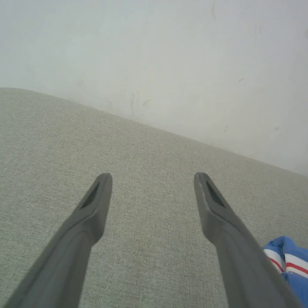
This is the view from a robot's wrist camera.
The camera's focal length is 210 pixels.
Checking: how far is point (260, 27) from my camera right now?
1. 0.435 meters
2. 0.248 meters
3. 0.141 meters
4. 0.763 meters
1
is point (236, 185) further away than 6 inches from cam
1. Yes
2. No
1
